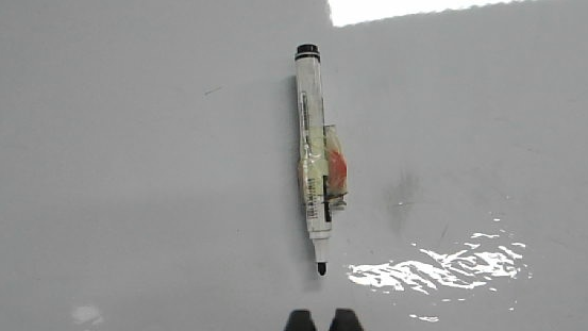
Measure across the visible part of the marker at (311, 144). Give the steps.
True span ~ 13.3 cm
Edges: (306, 45), (319, 272)
Apparent span = sqrt((319 - 306)**2 + (272 - 45)**2) = 227 px
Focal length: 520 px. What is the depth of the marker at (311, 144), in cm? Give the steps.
Distance = focal length * true span / apparent span = 520 * 13.3 / 227 = 30.5 cm
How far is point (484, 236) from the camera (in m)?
0.326
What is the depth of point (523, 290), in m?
0.324
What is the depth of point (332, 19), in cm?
33.8
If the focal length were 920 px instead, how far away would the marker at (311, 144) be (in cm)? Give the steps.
Distance = focal length * true span / apparent span = 920 * 13.3 / 227 = 53.9 cm
